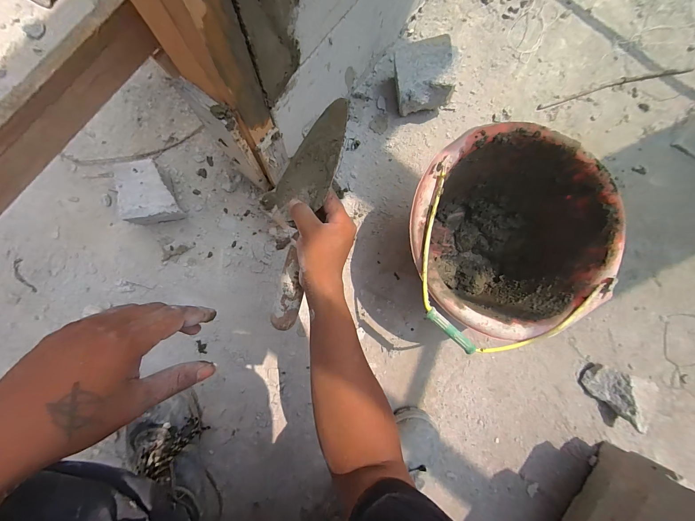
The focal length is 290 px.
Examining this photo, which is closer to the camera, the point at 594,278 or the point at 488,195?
the point at 594,278

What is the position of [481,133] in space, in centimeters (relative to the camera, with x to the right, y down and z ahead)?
(18.2, -17.3, 40.0)

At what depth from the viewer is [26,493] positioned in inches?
9.91

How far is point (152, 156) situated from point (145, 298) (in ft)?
0.89

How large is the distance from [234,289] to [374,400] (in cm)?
34.5

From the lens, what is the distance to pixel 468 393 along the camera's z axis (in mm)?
558

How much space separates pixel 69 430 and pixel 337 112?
1.186ft

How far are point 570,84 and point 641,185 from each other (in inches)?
10.70

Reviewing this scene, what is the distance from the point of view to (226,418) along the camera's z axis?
1.728ft

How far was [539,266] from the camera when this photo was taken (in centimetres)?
49.3

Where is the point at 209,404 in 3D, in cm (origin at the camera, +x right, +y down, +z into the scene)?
(-24.9, 25.8, 52.9)

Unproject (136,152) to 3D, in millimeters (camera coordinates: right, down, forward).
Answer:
(-409, -209, 571)

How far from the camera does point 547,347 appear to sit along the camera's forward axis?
1.887 ft

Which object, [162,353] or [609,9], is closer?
[162,353]

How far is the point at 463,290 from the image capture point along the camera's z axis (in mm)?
557

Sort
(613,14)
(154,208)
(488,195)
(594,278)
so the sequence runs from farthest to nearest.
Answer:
(613,14) → (488,195) → (154,208) → (594,278)

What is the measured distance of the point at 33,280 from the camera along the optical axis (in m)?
0.53

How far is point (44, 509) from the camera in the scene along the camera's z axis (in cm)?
25.8

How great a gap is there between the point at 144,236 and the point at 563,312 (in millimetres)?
691

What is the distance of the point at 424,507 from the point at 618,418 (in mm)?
571

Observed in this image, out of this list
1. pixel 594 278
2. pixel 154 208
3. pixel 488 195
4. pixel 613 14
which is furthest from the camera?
pixel 613 14

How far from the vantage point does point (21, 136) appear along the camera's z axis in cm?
26.7

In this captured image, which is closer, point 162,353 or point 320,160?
point 320,160
